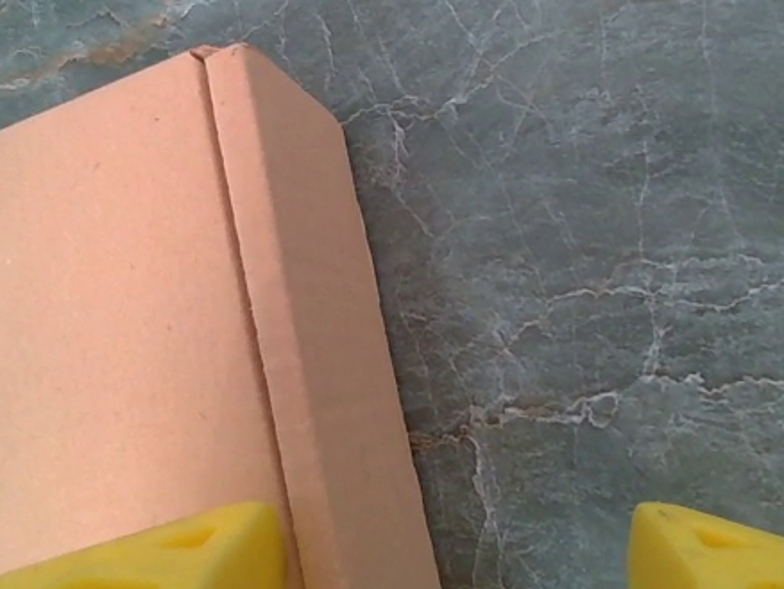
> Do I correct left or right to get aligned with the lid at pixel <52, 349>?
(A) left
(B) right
A
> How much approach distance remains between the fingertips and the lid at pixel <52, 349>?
2.1 cm
